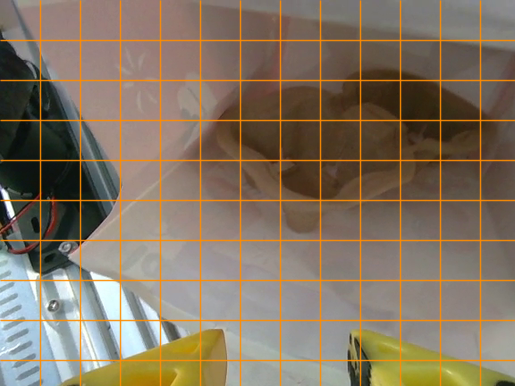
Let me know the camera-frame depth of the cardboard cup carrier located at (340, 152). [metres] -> I'd say 0.256 m.
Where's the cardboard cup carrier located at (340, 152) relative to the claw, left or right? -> Right, judging by the image.
